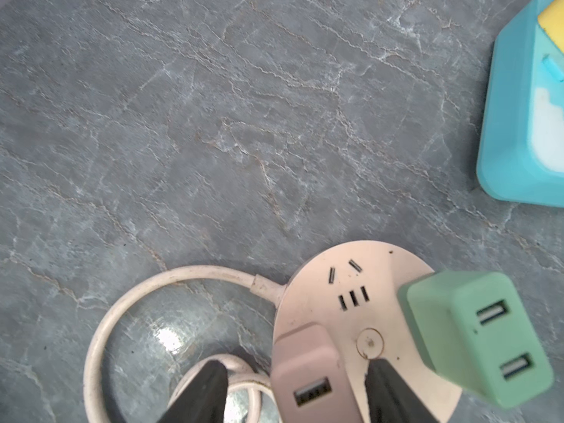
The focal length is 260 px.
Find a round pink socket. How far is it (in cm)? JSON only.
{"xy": [323, 295], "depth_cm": 13.6}
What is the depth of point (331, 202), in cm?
17.2
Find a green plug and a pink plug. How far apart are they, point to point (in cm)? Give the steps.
Green plug: at (475, 339), depth ≈ 9.0 cm
Pink plug: at (313, 390), depth ≈ 8.7 cm
Difference in the image plane ≈ 5.8 cm
Depth difference = 9.0 - 8.7 = 0.3 cm
Straight-line distance = sqrt(difference in the image plane^2 + depth difference^2) = sqrt(5.8^2 + 0.3^2) = 5.8 cm
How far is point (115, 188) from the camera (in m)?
0.17
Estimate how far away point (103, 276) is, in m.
0.16
